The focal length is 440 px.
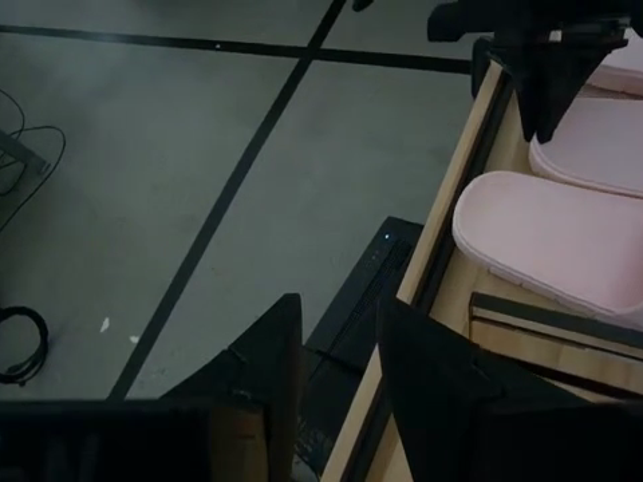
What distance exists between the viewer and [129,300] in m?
1.63

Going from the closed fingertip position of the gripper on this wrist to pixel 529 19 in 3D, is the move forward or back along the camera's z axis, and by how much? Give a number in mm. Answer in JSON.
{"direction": "forward", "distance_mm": 189}

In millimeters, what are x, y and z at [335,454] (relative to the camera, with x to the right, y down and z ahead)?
(14, 221, 446)

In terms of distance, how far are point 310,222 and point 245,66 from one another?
3.223 feet

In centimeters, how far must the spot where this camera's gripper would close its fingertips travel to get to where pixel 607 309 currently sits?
24.3

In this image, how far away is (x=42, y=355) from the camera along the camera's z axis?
63.25 inches

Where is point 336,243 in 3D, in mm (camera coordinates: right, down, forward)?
(51, 7, 1494)

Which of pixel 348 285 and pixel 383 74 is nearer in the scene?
pixel 348 285

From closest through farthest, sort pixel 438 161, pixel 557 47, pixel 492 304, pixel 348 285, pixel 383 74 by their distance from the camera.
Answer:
1. pixel 557 47
2. pixel 492 304
3. pixel 348 285
4. pixel 438 161
5. pixel 383 74

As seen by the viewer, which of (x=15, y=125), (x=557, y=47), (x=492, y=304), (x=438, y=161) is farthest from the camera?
(x=15, y=125)

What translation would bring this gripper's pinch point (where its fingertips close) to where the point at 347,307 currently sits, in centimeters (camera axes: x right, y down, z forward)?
(4.7, 11.2, 76.2)

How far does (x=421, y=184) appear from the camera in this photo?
1503 millimetres

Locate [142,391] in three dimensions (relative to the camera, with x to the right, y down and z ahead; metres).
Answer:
(-0.612, 0.515, 1.445)

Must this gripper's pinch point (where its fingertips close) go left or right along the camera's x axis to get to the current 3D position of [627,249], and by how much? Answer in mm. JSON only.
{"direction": "right", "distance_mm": 203}

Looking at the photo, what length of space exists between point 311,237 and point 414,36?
988 mm

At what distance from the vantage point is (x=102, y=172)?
6.612 feet

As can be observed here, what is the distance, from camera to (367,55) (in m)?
1.86

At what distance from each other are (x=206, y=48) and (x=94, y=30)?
39.49 inches

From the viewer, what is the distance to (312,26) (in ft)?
6.77

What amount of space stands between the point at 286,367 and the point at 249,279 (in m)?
1.48

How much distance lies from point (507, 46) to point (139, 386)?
151.2 centimetres

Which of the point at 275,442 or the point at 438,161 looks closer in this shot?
the point at 275,442

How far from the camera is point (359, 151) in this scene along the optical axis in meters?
1.64

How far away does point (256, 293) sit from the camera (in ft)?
4.90

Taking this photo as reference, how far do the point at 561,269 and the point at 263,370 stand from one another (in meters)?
0.29

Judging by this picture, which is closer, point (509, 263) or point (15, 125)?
point (509, 263)

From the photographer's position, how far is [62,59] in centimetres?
260.7
